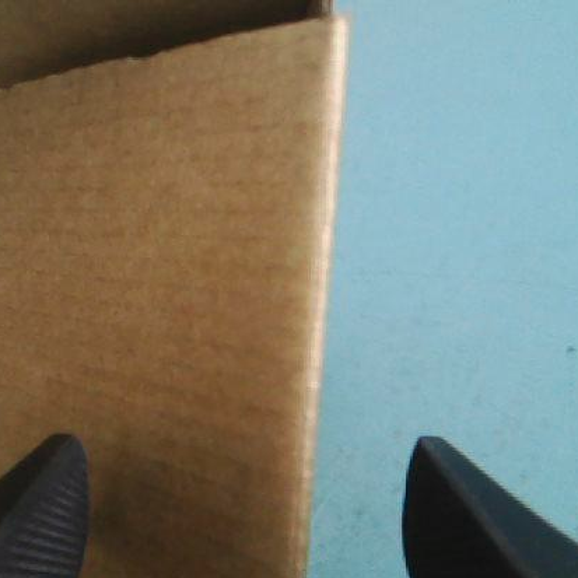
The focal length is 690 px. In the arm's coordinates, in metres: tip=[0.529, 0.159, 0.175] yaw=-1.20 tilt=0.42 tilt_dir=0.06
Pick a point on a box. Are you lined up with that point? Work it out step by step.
Box: pixel (88, 258)
Where the gripper would land: (245, 485)
Offset right in the image ≈ -0.030 m
Offset up in the image ≈ 0.041 m
Image right, in the arm's axes = (cos(yaw), sin(yaw)) = (cos(-1.20), sin(-1.20)) = (0.362, -0.932)
Image up, in the arm's axes = (-sin(yaw), cos(yaw)) = (0.932, 0.362)
Move = offset right · image right + offset up · image up = -0.030 · (0.362, -0.932) + 0.041 · (0.932, 0.362) = (0.027, 0.043) m
Goal = tip + move = (0.529, 0.159) + (0.027, 0.043) = (0.556, 0.202) m
Distance to move = √(0.027² + 0.043²) = 0.051 m
Lined up (within 0.02 m)? 0.051 ≥ 0.02, so no
